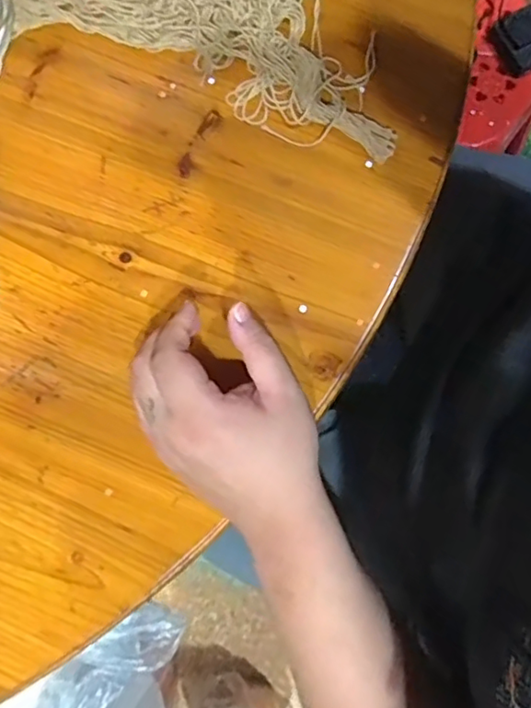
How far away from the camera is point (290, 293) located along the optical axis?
438mm

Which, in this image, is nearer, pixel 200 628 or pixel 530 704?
pixel 530 704

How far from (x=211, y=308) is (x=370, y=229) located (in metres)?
0.135

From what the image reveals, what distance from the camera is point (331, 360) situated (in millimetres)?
432

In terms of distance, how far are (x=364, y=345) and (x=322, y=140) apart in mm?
166

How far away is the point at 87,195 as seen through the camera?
0.460 meters

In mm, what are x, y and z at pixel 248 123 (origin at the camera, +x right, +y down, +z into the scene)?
(-13, -187, 448)

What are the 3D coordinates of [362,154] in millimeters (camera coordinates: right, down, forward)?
(77, -160, 436)

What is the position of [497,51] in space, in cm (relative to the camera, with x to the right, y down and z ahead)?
(31.1, -40.6, 69.0)

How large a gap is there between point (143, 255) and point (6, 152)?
0.141m

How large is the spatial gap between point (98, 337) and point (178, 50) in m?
0.241

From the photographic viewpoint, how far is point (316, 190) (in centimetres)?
43.8

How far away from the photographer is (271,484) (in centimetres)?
36.5

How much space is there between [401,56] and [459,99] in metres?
0.061

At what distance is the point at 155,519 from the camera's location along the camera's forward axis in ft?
1.446

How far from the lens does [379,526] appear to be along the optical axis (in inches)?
19.25

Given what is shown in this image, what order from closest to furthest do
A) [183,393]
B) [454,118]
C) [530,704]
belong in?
[530,704] < [183,393] < [454,118]

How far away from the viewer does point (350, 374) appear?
1.409ft

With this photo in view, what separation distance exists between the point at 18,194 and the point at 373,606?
1.293ft

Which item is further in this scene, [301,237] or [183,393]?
[301,237]

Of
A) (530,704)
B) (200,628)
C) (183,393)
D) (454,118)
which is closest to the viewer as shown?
(530,704)

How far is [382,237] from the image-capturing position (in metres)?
0.429

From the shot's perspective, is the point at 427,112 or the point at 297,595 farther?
the point at 427,112
